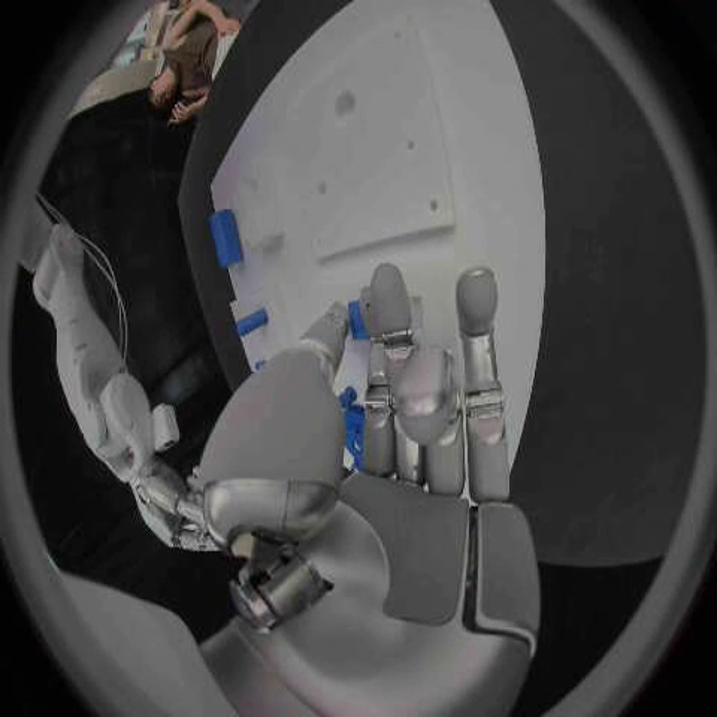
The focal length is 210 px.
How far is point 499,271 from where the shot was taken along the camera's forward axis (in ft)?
0.29

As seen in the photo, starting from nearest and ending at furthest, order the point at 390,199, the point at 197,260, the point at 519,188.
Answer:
the point at 519,188 → the point at 390,199 → the point at 197,260

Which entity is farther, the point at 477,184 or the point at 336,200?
the point at 336,200

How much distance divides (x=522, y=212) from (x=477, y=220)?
0.079ft

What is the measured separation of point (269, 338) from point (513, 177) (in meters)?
0.27

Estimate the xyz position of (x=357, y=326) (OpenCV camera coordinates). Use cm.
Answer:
(-0.1, -1.7, 13.2)

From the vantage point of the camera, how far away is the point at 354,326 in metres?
0.13

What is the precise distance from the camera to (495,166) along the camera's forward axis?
6.9 centimetres

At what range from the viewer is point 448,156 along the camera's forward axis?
0.08 meters

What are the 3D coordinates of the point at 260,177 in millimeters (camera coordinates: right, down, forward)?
(-96, -142, 153)

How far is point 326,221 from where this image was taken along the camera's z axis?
134 mm

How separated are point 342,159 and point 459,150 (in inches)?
2.85

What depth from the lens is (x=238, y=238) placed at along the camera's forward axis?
0.686ft

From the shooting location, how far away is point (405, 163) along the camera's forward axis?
0.09 metres

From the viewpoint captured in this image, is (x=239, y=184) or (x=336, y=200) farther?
(x=239, y=184)

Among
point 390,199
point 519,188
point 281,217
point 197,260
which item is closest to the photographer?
point 519,188

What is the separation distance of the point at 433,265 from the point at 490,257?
0.03 metres

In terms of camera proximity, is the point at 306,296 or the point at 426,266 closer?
the point at 426,266

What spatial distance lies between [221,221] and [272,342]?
0.14 meters

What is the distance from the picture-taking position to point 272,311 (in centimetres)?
22.0

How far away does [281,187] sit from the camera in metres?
0.14

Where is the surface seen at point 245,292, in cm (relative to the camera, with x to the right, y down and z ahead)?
(-15.5, -7.3, 24.6)

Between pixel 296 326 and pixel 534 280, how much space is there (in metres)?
0.20
